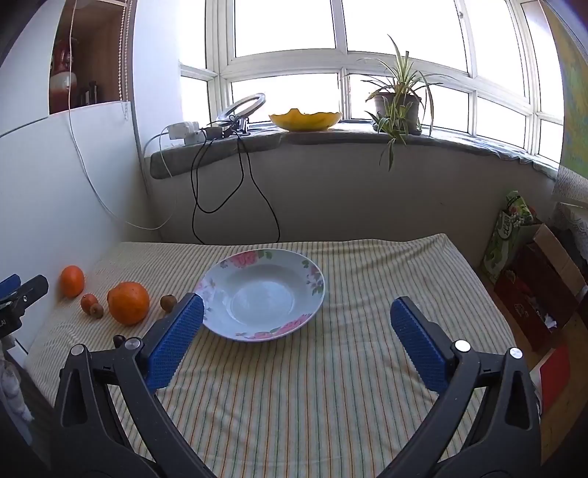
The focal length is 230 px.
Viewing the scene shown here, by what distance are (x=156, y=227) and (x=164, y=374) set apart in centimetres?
75.6

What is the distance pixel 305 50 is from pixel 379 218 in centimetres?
104.5

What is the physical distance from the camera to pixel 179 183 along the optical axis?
59.1 centimetres

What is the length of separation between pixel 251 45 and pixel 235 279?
1331 mm

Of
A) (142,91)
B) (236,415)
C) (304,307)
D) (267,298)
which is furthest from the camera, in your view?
(142,91)

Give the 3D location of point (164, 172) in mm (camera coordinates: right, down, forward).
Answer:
(-391, -179, 575)

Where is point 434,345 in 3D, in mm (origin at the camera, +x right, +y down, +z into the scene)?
(50, 41, 63)

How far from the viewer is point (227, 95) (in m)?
1.11

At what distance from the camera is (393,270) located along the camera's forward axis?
33.9 centimetres

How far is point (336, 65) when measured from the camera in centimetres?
98.4

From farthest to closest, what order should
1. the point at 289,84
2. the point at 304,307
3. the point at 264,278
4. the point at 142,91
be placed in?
1. the point at 289,84
2. the point at 142,91
3. the point at 264,278
4. the point at 304,307

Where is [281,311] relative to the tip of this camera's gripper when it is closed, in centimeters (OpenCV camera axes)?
(-1.9, 6.6, 15.2)

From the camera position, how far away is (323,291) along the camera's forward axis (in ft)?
0.90

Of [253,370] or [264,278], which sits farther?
[264,278]

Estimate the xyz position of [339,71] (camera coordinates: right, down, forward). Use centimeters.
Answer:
(24.3, -89.4, 101.3)

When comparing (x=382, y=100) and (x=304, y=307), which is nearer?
(x=304, y=307)

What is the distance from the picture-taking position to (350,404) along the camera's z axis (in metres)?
0.17

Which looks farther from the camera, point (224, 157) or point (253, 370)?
point (224, 157)

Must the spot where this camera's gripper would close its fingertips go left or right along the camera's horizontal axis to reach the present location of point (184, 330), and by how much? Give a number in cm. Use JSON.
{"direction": "left", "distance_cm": 4.9}

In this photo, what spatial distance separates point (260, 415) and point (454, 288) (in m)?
0.31

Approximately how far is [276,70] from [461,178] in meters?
1.08

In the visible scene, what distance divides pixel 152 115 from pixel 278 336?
780 millimetres

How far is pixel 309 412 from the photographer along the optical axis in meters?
0.17

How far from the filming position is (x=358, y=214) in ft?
1.97

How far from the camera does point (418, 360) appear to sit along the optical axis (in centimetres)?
7.0

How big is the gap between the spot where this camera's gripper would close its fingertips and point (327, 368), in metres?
0.14

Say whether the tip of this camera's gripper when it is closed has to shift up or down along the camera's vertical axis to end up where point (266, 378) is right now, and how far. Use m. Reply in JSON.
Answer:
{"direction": "down", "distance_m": 0.118}
